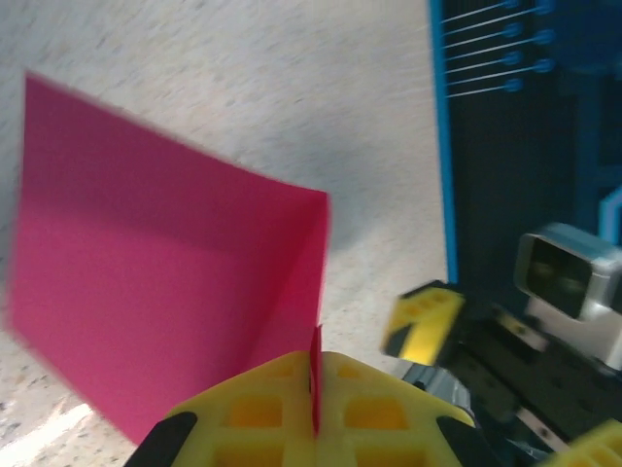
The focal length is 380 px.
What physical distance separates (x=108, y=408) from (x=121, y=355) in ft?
0.101

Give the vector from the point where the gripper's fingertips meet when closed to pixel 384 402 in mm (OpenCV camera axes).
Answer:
(12, -4, -25)

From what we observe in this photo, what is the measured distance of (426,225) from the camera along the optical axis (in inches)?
21.26

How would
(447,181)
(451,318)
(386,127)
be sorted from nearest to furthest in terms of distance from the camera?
1. (451,318)
2. (386,127)
3. (447,181)

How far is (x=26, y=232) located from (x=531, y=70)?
0.617 meters

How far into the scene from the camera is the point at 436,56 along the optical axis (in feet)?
1.860

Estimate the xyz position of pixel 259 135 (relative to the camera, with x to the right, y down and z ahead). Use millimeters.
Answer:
(-39, -72, 281)

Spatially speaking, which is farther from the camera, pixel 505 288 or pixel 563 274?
pixel 505 288

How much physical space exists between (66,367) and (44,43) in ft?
0.505

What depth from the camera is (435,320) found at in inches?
9.71

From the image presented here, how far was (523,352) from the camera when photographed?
0.242 m

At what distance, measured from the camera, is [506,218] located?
61.1 centimetres

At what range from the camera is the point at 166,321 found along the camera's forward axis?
0.678 feet

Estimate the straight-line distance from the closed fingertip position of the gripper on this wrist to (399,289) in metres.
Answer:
0.406

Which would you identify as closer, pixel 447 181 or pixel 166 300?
pixel 166 300

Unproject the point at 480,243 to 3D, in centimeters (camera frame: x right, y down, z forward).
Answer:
(29.2, 1.8, 64.9)

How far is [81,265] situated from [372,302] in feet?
1.024

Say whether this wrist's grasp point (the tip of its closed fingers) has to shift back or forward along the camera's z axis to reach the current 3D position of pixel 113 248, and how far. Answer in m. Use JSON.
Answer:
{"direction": "forward", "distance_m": 0.097}

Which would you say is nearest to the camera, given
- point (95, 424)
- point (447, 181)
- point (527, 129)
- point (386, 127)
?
point (95, 424)

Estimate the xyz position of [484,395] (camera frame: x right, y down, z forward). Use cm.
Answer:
(11.6, 10.9, 25.1)

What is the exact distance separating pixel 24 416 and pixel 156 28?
8.32 inches

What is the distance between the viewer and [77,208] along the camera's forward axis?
7.08 inches

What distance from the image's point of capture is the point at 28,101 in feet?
0.555

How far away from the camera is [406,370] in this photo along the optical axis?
1.669 feet

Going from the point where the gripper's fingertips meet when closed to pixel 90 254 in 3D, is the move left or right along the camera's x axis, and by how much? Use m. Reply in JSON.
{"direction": "left", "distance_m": 0.109}

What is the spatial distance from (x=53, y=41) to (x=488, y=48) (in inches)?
22.45
